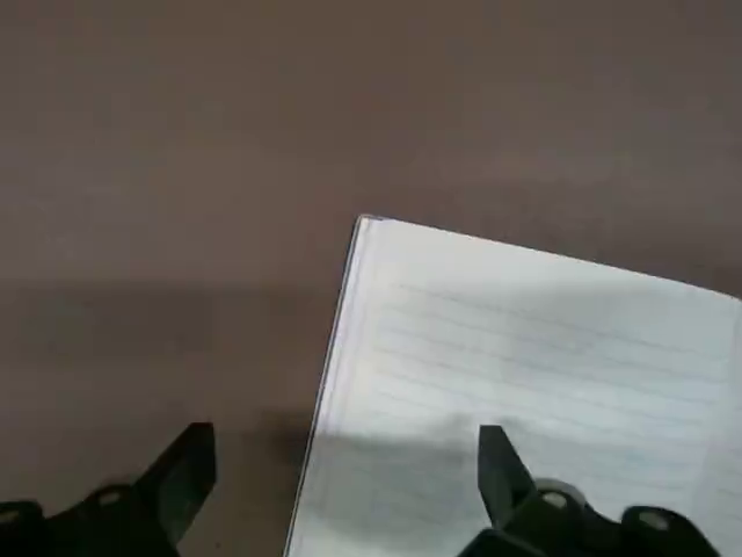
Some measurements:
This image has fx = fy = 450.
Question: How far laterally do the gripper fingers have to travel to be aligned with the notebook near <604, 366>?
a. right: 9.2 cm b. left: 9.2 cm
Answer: a

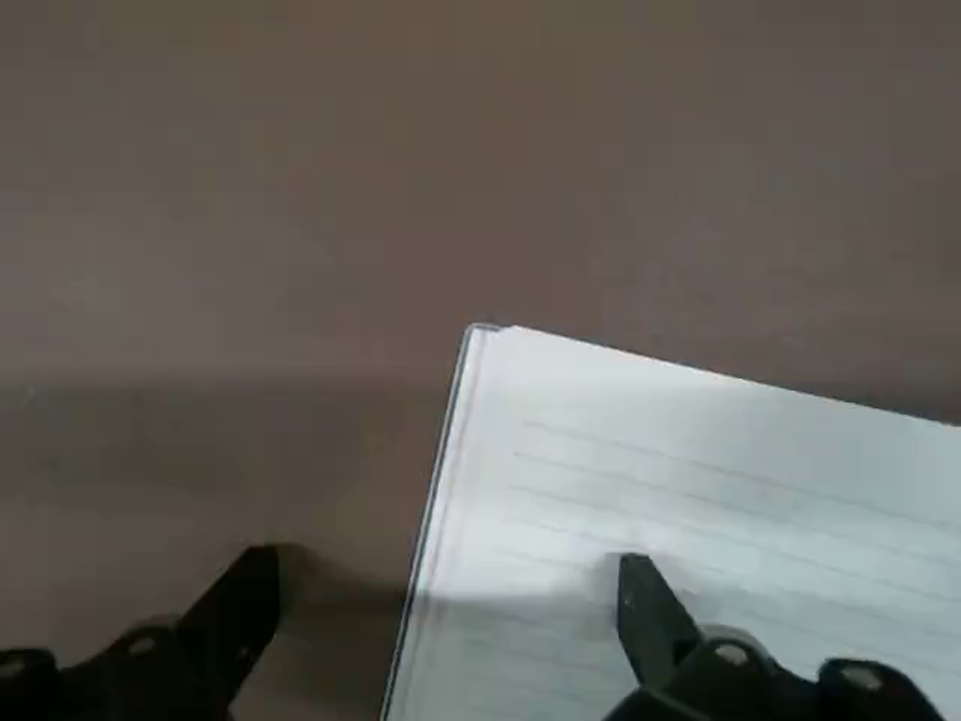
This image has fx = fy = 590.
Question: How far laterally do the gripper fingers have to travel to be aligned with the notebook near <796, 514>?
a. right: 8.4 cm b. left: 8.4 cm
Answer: a

